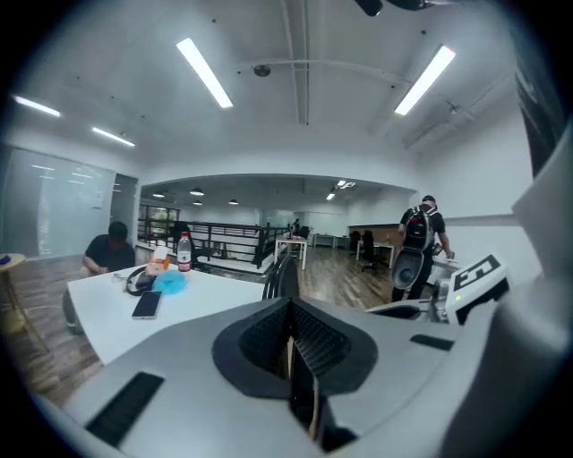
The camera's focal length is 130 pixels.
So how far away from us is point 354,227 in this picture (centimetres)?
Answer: Around 550.6 centimetres.
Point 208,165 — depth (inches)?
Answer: I'd say 116.5 inches.
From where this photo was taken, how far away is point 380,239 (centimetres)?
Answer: Estimated at 429.6 centimetres.
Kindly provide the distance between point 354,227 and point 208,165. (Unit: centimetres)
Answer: Around 570.9 centimetres.
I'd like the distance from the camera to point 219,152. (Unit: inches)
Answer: It's 114.6 inches away.
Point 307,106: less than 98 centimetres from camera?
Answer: No.
